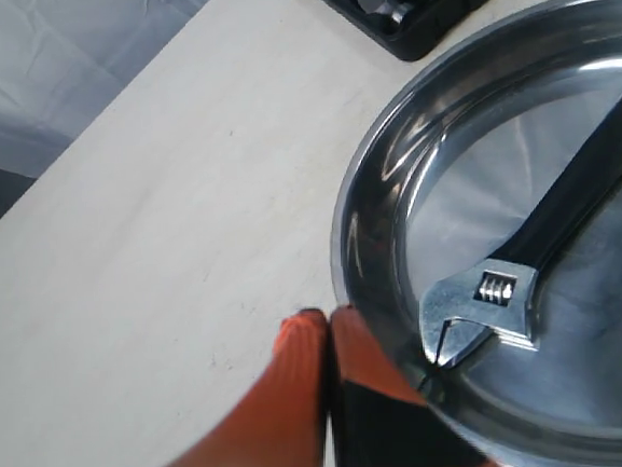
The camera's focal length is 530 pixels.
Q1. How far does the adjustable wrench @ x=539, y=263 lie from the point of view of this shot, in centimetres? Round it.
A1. approx. 24 centimetres

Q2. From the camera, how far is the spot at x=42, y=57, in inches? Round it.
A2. approx. 25 inches

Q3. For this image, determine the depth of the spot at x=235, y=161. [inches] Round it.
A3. approx. 17 inches

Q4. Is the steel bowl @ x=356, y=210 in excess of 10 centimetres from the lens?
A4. yes

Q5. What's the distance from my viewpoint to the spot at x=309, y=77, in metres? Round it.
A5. approx. 0.43 metres

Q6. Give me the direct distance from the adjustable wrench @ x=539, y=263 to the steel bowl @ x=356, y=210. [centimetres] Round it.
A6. approx. 9 centimetres

